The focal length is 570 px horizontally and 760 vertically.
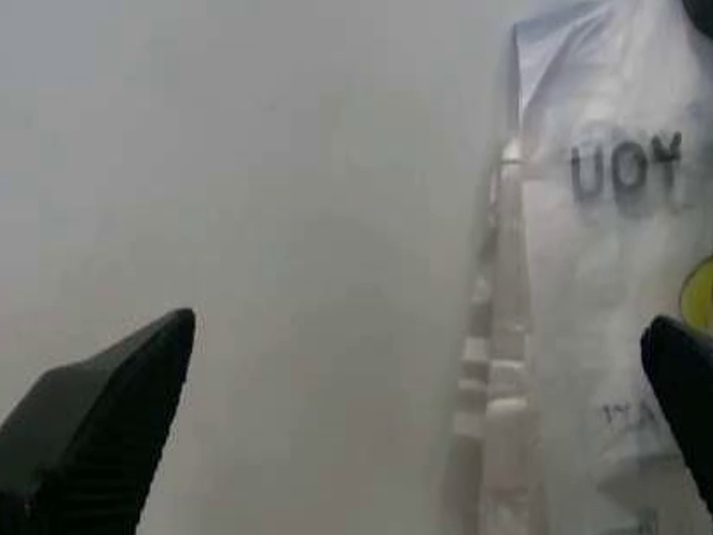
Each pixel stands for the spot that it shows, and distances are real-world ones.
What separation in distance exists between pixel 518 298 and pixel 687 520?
7.38 inches

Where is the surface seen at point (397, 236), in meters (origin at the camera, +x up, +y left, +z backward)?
(0.017, -0.034, -0.451)

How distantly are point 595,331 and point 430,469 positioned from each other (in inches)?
6.60

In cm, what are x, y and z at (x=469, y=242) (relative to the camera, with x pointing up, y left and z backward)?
(1.5, -9.3, -46.2)

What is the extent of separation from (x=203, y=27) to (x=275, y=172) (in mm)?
88

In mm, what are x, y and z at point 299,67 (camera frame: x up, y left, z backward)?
(107, 40, -416)

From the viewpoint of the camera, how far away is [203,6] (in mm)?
398

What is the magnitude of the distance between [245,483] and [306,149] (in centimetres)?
21.2

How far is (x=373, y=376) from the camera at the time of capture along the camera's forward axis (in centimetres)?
46.8

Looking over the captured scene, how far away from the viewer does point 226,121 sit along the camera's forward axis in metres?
0.414

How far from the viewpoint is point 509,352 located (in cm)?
44.9

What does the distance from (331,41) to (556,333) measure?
23.5 cm

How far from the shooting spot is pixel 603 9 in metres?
0.429

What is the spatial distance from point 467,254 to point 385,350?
0.295 ft

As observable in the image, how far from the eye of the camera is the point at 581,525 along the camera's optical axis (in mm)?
420

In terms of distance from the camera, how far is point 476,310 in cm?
47.0

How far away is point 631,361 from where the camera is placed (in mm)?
414

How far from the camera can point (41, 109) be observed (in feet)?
1.286
